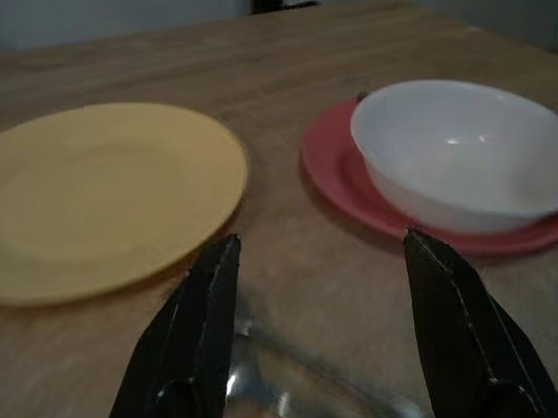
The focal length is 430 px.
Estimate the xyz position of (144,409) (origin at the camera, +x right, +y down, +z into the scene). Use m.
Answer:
(-0.019, 0.028, 0.062)

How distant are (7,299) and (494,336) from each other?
22.9 centimetres

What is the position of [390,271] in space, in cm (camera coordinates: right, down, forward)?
(6.4, 3.6, 24.7)

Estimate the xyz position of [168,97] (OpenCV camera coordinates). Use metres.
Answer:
(-0.107, -0.108, 0.413)

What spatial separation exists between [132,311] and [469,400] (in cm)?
19.3

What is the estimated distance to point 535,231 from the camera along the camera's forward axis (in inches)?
9.82

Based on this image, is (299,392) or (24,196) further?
(24,196)

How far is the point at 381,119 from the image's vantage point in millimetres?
306

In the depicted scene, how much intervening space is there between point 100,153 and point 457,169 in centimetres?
26.8

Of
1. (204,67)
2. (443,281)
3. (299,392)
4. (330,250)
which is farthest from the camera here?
(204,67)

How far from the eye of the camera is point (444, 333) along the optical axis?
0.082 m

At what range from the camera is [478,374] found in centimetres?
6.8

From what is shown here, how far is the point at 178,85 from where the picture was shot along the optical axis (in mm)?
434

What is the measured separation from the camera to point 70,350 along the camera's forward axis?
0.699ft

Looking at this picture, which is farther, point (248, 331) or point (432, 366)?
point (248, 331)

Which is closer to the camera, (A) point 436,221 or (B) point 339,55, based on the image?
(A) point 436,221

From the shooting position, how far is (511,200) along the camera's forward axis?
0.891 feet

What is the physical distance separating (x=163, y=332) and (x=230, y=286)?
0.99 inches

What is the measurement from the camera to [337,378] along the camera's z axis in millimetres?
200

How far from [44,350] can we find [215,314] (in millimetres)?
172

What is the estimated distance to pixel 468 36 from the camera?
1.864 ft

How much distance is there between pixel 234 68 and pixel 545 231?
344 mm

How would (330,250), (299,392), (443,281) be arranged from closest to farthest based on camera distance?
(443,281) → (299,392) → (330,250)
